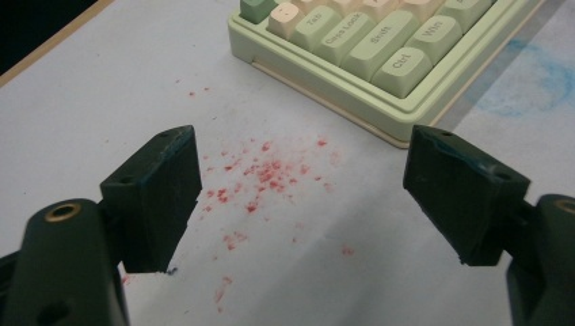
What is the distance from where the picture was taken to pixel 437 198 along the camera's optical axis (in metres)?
0.090

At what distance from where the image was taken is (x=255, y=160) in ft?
0.540

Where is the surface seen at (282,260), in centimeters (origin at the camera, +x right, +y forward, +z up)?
(-0.2, 13.2, -4.3)

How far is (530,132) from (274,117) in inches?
4.92

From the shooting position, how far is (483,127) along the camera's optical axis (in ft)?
0.443

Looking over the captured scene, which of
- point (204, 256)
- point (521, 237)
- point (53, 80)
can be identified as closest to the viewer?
point (521, 237)

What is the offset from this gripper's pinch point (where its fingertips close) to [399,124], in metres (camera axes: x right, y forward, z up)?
(0.044, 0.021, 0.013)

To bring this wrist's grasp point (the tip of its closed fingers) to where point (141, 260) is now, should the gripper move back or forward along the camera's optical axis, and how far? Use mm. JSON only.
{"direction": "back", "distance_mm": 31}

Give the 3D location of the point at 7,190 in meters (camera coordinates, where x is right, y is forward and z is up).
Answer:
(-0.211, 0.220, -0.021)

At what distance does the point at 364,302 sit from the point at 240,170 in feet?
0.296

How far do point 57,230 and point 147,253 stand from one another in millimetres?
20

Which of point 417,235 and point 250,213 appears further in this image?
point 250,213

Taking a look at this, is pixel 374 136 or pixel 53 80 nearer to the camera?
pixel 374 136

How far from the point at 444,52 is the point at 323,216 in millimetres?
94

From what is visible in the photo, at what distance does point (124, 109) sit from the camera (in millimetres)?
227

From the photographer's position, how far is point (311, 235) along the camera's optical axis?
0.441 feet

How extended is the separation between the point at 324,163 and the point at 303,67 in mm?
53

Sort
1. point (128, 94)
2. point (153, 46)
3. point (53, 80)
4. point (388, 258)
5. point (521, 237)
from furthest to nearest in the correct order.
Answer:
point (53, 80), point (153, 46), point (128, 94), point (388, 258), point (521, 237)

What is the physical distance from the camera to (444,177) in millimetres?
86

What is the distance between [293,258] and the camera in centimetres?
13.1

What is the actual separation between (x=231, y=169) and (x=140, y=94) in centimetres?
12.0

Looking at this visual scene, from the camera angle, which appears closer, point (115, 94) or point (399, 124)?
point (399, 124)

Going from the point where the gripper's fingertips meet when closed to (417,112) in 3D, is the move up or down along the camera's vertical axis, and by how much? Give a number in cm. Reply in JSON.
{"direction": "up", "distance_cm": 1.8}

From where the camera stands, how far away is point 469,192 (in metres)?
0.077

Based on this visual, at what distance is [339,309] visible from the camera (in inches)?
4.56

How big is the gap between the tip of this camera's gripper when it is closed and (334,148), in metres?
0.050

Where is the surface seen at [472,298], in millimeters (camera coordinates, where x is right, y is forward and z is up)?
(66, 105, -48)
